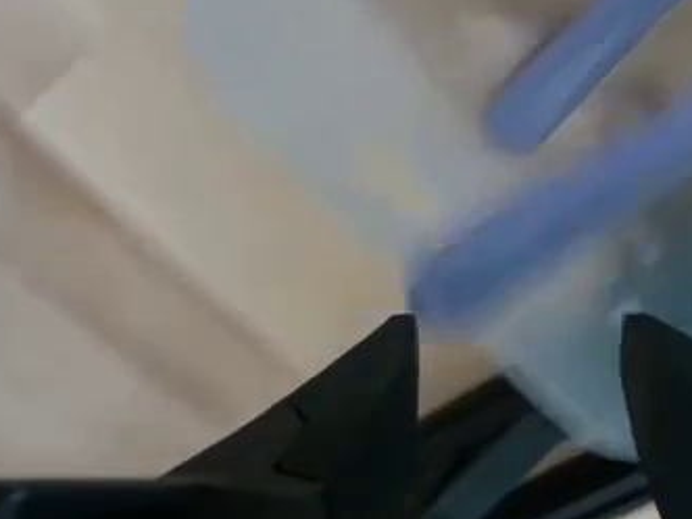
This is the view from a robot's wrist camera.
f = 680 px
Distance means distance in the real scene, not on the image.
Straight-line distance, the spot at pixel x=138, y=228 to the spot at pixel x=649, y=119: 15.8 cm.
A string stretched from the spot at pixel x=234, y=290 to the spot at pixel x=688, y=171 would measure 14.8 cm.
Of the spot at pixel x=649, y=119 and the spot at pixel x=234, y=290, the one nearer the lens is the spot at pixel x=649, y=119.
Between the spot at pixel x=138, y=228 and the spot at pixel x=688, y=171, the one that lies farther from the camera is the spot at pixel x=138, y=228.
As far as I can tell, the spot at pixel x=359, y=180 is 20.5 cm from the camera.
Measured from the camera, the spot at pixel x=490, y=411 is 23.7 cm away.
